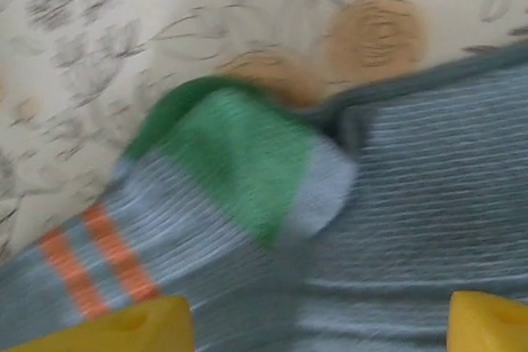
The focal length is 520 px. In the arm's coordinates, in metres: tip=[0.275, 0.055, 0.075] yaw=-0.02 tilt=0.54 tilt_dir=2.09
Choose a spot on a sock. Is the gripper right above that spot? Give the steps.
Sock: pixel (484, 203)
Spot straight below the gripper: (374, 255)
Error right in the image ≈ 0.030 m
Error up in the image ≈ 0.015 m
Image right, in the arm's axes = (cos(yaw), sin(yaw)) = (cos(-0.02), sin(-0.02)) = (1.000, -0.020)
Image up, in the arm's axes = (-sin(yaw), cos(yaw)) = (0.020, 1.000)
Move = error right · image right + error up · image up = 0.030 · (1.000, -0.020) + 0.015 · (0.020, 1.000) = (0.030, 0.014) m
New position = tip + move = (0.275, 0.055) + (0.030, 0.014) = (0.305, 0.069) m
Length of the move = √(0.030² + 0.014²) = 0.033 m
Lined up (within 0.02 m)? 0.033 ≥ 0.02, so no
